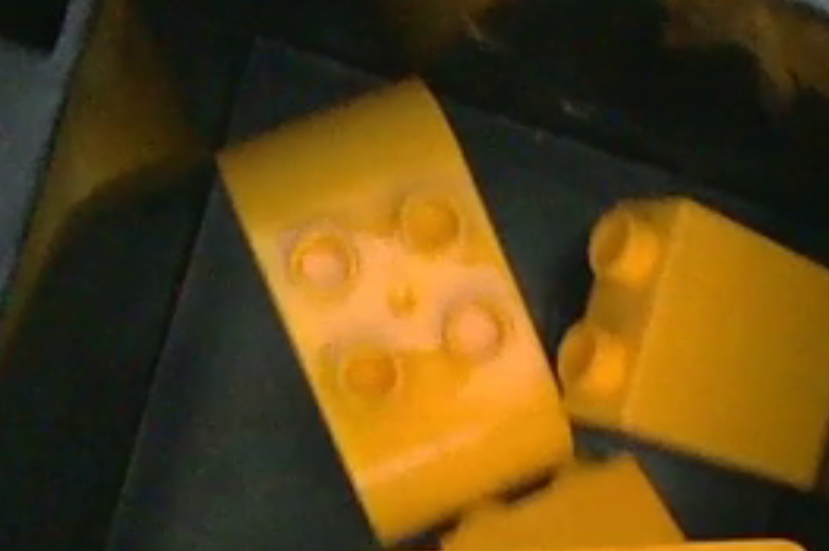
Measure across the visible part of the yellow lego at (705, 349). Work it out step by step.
Actual size: about 3.2 cm
Edge pixels: (675, 450), (743, 227)
Size in the image = sqrt((743 - 675)^2 + (450 - 227)^2) = 233 px
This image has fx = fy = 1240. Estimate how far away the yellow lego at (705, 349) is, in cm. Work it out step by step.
Depth = focal length * actual size / size in the image = 1240 * 3.2 / 233 = 17.0 cm
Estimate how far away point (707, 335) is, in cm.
17.1
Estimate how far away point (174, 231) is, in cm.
17.1
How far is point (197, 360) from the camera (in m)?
0.186
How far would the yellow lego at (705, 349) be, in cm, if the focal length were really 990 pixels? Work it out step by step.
Depth = focal length * actual size / size in the image = 990 * 3.2 / 233 = 13.6 cm
